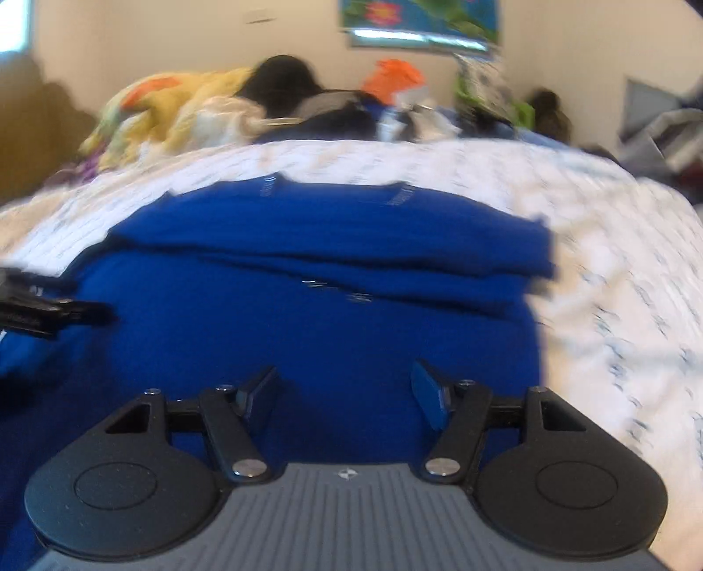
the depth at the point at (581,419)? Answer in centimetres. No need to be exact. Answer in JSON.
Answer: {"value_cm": 7}
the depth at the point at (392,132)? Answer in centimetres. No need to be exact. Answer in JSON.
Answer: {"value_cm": 71}
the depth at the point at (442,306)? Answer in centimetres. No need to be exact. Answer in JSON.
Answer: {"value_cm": 19}
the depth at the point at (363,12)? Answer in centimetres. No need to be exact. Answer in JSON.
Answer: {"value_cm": 158}
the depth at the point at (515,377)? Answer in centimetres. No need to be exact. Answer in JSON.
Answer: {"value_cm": 14}
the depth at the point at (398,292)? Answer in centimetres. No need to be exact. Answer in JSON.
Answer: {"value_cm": 20}
